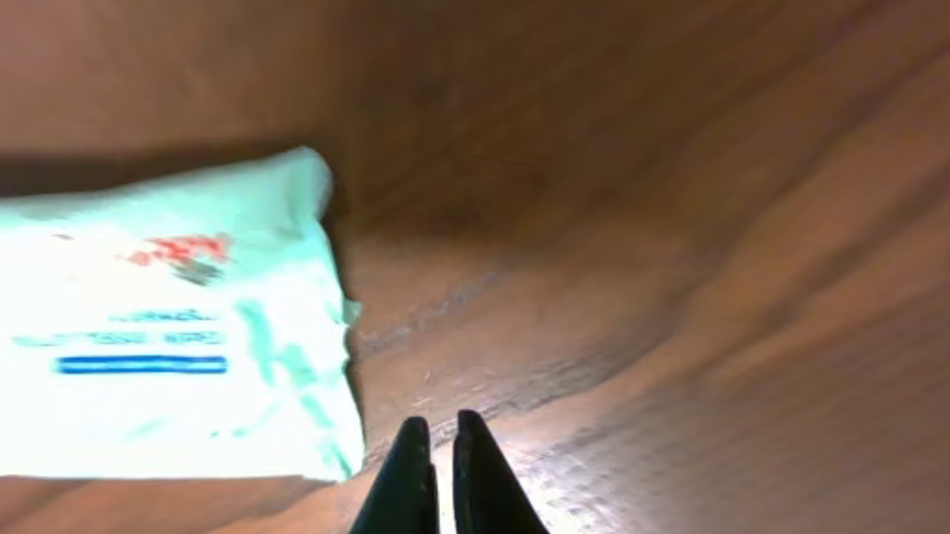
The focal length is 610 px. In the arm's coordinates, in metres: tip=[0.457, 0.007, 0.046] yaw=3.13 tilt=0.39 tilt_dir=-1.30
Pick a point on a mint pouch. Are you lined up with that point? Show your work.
Mint pouch: at (94, 333)
Going straight down, the gripper lands at: (458, 374)
Offset right in the picture ≈ -0.084 m
Offset up in the picture ≈ 0.012 m
Picture right, in the arm's axes = (cos(yaw), sin(yaw)) = (cos(3.13), sin(3.13)) = (-1.000, 0.012)
Picture up, in the arm's axes = (-sin(yaw), cos(yaw)) = (-0.012, -1.000)
Move = offset right * picture right + offset up * picture up = -0.084 * (-1.000, 0.012) + 0.012 * (-0.012, -1.000) = (0.084, -0.013) m
New position = tip + move = (0.457, 0.007) + (0.084, -0.013) = (0.541, -0.006) m
Length of the move = sqrt(0.084^2 + (-0.013)^2) = 0.085 m
Lined up (within 0.02 m)? 0.085 >= 0.02, so no
